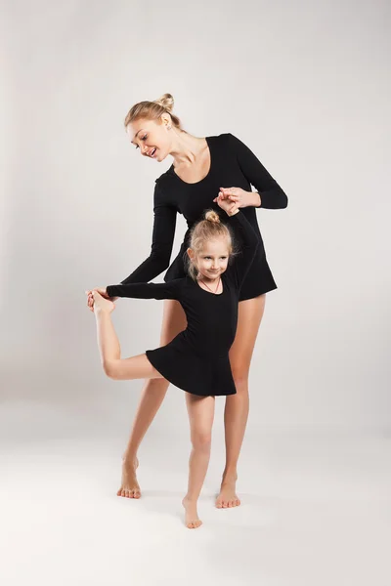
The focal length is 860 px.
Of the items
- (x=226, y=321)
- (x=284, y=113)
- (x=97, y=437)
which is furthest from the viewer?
(x=284, y=113)

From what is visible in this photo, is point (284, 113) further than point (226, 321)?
Yes

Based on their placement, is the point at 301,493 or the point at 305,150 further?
the point at 305,150

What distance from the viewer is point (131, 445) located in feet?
11.6

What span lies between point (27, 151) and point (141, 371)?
225 cm

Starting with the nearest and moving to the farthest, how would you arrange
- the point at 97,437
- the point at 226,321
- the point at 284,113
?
the point at 226,321
the point at 97,437
the point at 284,113

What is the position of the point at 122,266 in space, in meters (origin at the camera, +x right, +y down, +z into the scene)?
(-0.42, -0.15, 4.93)

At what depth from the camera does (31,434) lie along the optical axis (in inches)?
168

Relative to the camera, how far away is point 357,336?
511 cm

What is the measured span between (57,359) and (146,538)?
6.90ft

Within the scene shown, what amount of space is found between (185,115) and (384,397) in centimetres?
194

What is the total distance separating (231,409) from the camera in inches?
138

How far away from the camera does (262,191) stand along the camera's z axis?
130 inches

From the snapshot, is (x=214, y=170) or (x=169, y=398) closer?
(x=214, y=170)

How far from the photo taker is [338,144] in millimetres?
5102

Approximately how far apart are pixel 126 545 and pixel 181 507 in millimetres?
419

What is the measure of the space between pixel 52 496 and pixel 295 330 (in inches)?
82.6

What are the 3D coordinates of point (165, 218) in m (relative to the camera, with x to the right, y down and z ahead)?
(-0.12, -0.30, 3.47)

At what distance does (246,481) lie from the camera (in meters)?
3.66

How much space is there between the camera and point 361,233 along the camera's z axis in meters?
5.17

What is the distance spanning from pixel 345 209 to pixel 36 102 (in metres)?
1.91

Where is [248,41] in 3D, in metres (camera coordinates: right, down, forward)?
(0.31, -1.46, 4.98)

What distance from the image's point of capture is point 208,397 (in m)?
3.18
